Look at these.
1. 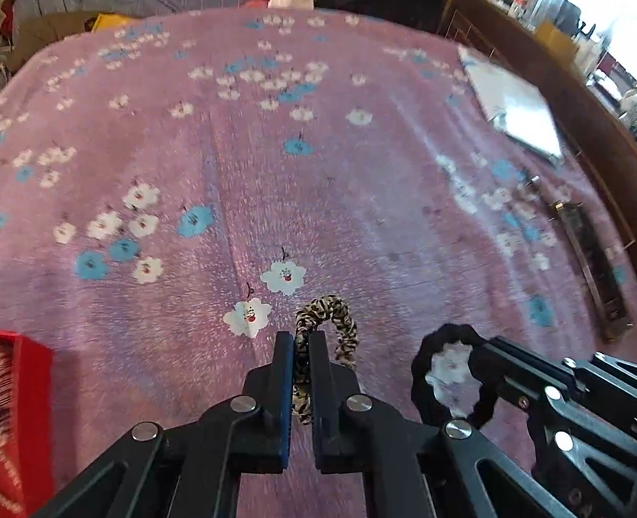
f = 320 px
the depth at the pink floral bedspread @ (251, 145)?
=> Approx. 9.5 inches.
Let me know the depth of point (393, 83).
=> Approx. 12.8 inches.
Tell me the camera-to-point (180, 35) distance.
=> Approx. 13.0 inches.
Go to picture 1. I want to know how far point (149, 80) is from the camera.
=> Approx. 10.7 inches.
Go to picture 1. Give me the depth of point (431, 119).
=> Approx. 11.9 inches.
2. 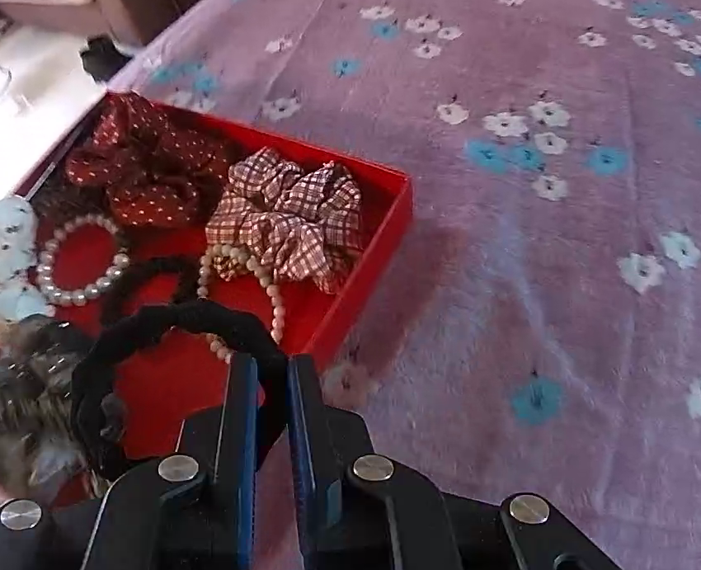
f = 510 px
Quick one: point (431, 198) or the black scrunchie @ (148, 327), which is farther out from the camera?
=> Point (431, 198).
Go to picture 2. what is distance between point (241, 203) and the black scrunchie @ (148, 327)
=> Approx. 5.5 inches.
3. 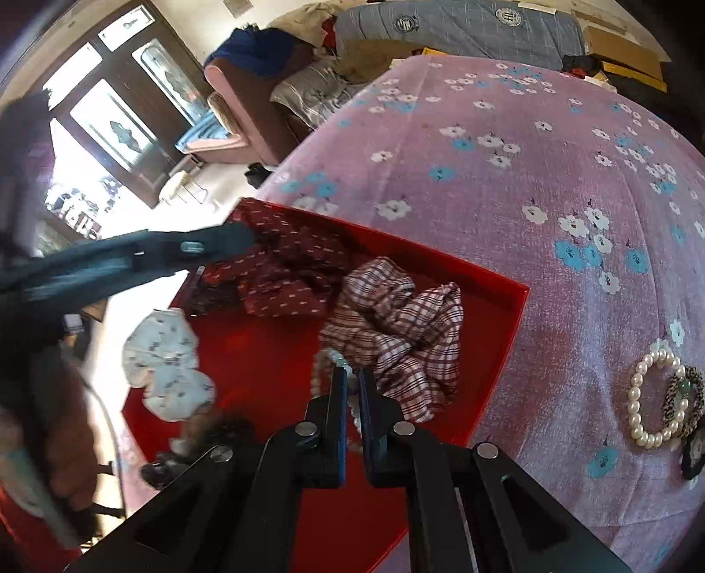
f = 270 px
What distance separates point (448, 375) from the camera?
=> Approx. 5.0 inches.
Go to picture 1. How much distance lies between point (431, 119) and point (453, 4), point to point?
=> Approx. 40.8 inches.
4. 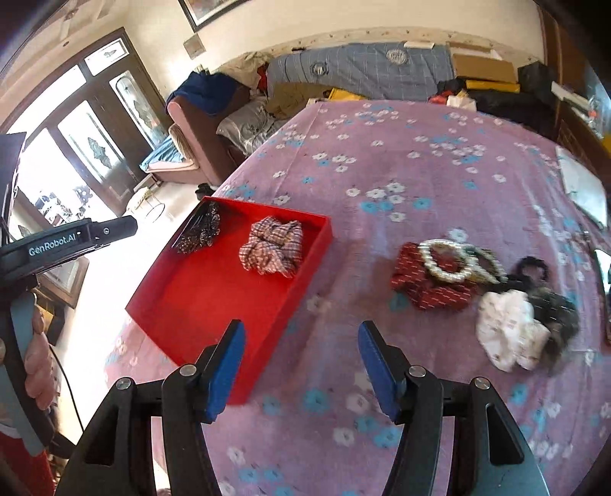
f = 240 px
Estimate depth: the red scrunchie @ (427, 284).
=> Approx. 8.2 inches.
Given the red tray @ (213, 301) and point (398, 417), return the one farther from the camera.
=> The red tray @ (213, 301).
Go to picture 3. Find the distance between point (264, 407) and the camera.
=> Approx. 6.7 inches.
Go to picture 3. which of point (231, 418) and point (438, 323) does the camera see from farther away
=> Point (231, 418).
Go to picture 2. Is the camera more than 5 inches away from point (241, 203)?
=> Yes.
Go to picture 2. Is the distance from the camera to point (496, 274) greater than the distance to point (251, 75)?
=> No.
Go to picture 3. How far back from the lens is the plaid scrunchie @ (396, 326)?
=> Approx. 5.5 inches.
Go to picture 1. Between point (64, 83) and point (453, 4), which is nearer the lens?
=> Point (64, 83).
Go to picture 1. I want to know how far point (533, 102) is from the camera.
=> Approx. 15.1 inches.
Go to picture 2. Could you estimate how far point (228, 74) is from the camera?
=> Approx. 14.1 inches.
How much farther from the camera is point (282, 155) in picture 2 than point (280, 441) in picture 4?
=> 3.7 inches.
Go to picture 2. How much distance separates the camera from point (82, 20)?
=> Approx. 68.0 inches.
